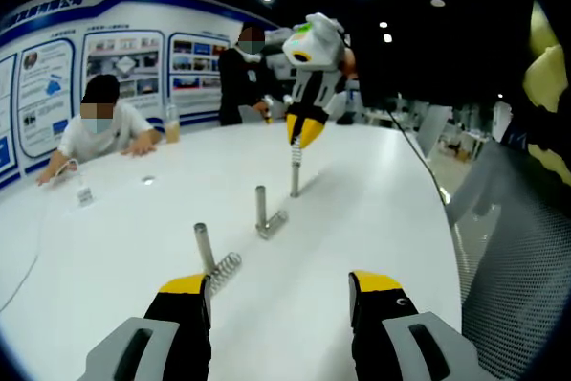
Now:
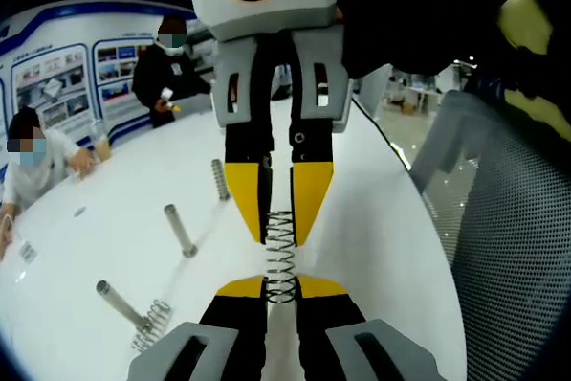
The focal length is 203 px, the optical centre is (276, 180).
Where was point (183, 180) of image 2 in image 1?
[256, 175]
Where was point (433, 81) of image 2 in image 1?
[490, 130]
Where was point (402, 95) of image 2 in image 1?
[458, 139]
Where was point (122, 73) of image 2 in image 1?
[196, 67]
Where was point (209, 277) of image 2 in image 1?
[277, 247]
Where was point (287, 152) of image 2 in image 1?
[348, 172]
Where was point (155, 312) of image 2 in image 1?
[226, 262]
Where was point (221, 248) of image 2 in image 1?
[288, 229]
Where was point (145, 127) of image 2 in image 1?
[211, 123]
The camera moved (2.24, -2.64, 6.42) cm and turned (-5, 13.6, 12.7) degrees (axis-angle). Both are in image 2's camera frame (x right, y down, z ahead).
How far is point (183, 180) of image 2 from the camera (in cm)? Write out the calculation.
Match in image 1: (256, 175)
Lens distortion: too large to triangulate
Depth ≈ 34.7 cm
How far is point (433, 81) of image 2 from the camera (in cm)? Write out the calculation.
Match in image 1: (490, 130)
Lens distortion: too large to triangulate
Depth ≈ 356.6 cm
